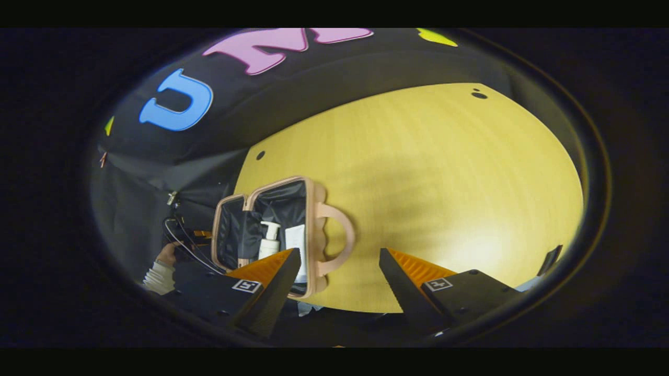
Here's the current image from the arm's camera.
Along the viewing direction, how far away is the spot at (227, 119)?
=> roughly 422 millimeters
I need to know which of the spot at (223, 126) and the white pump bottle at (268, 246) is farther from the camera.
=> the spot at (223, 126)
Quick sanity check: the yellow table at (428, 177) more than 200 millimeters out from the camera? (Y/N)
=> Y
Which is closer to the camera if you compare the pink suitcase at (311, 208) and the spot at (226, 142)?
=> the pink suitcase at (311, 208)
Quick one: the spot at (323, 233) nearer the lens than the spot at (252, 178)? (Y/N)
=> Y
